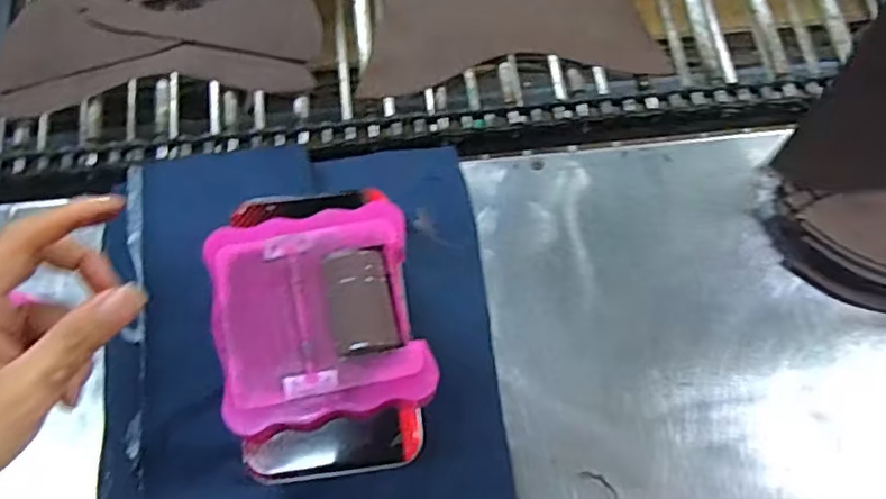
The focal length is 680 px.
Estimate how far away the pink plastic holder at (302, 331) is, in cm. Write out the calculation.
Edge pixels: (275, 218), (317, 425)
Physical span: about 11.0 cm
Apparent span = sqrt((317 - 275)^2 + (425 - 218)^2) = 211 px
Depth = focal length * physical span / apparent span = 680 * 11.0 / 211 = 35.5 cm
